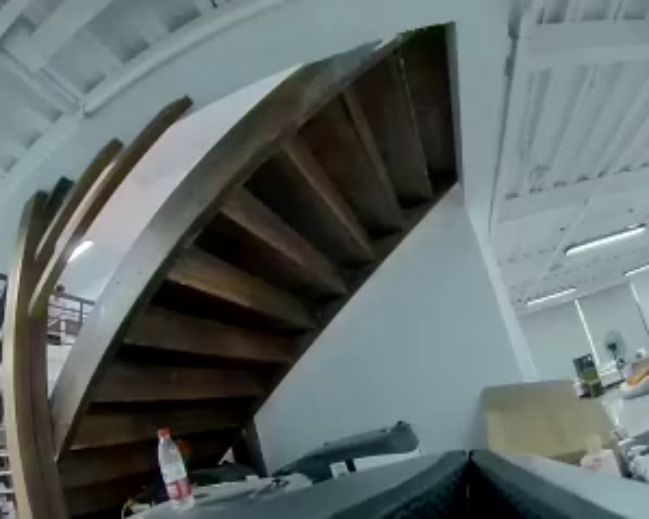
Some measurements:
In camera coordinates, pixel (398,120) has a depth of 55.3 in.
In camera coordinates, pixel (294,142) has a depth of 46.6 in.
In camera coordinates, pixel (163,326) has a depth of 50.7 in.
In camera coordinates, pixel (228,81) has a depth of 44.9 in.
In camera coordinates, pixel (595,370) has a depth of 129.7 in.
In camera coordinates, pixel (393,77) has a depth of 46.9 in.
